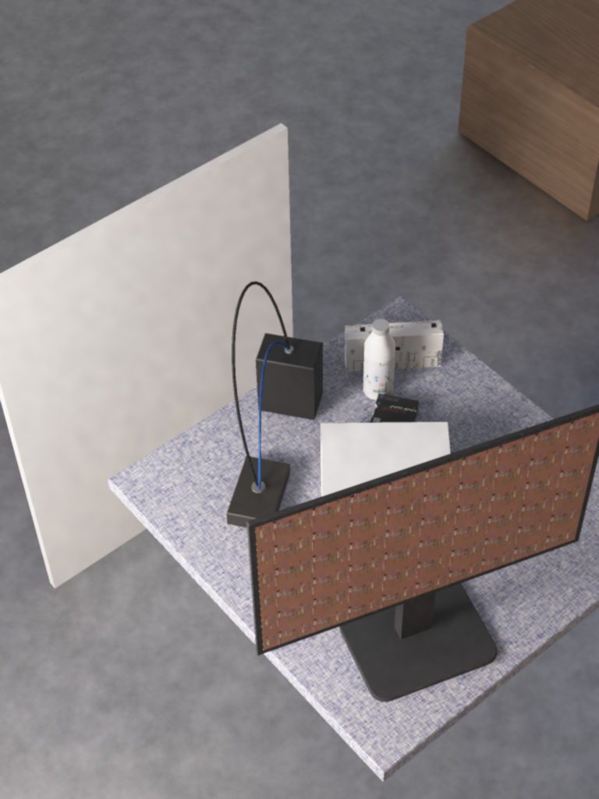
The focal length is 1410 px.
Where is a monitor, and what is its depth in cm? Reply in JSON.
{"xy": [420, 552], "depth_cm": 207.8}
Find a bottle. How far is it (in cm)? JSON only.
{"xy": [379, 360], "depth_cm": 253.1}
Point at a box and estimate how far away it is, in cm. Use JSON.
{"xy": [408, 340], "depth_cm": 260.3}
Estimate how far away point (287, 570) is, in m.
1.975
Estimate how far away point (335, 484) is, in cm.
238.4
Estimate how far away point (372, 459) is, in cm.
241.7
